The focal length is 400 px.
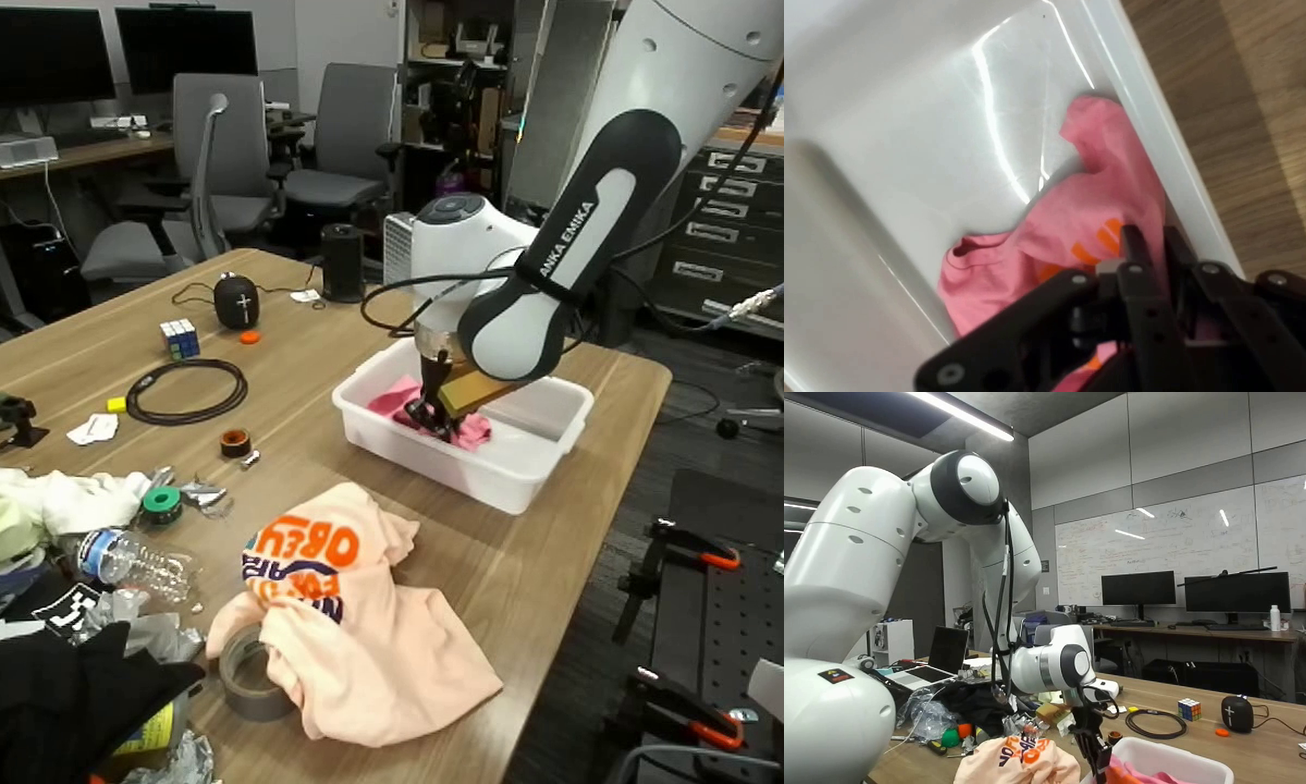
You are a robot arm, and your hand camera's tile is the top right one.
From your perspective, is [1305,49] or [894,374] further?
[894,374]

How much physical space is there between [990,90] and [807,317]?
18.1cm

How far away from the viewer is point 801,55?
0.17m

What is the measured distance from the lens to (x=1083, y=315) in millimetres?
117

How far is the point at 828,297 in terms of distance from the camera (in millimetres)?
276

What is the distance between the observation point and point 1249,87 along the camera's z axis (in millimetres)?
217

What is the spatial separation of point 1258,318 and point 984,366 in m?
0.07

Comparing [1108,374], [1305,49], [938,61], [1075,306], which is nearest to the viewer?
[1108,374]

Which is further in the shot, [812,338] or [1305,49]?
[812,338]

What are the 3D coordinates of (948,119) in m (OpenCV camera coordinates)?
(-0.063, -0.050, 0.269)

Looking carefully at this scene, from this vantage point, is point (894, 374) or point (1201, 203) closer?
point (1201, 203)

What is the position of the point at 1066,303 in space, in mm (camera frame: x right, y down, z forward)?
(6, 29, 109)

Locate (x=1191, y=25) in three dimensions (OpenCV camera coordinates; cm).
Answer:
(7.9, -9.2, 21.1)

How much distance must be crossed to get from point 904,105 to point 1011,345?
0.22 meters

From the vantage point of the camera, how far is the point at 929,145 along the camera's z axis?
0.28m

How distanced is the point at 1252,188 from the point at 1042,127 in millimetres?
137

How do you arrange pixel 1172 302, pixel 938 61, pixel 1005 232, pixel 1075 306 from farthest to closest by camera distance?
pixel 1005 232, pixel 938 61, pixel 1172 302, pixel 1075 306

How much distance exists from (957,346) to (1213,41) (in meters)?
0.20

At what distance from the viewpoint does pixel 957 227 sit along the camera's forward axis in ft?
1.01

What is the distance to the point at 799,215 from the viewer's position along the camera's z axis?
27.4cm

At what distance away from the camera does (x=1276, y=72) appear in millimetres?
210

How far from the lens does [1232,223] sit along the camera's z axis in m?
0.25

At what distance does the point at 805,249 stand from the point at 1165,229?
0.764 feet
